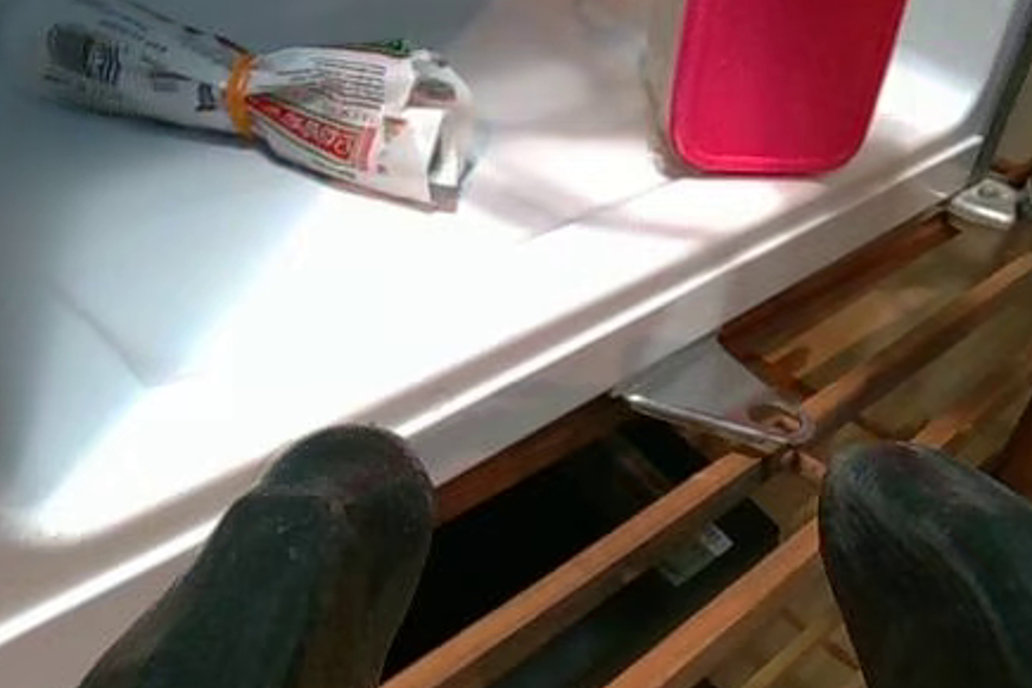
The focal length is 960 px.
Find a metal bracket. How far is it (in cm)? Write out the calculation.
Position in the image: (696, 387)
Edge pixels: (653, 368), (807, 417)
Apparent size = sqrt((807 - 653)^2 + (417 - 368)^2) = 162 px
True size ≈ 4.4 cm
Distance from the camera = focal length * true size / apparent size = 960 * 4.4 / 162 = 26.1 cm
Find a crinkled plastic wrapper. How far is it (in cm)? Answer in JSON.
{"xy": [376, 115], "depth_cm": 24.8}
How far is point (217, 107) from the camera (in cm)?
26.3
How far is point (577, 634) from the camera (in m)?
0.23
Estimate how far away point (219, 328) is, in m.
0.21
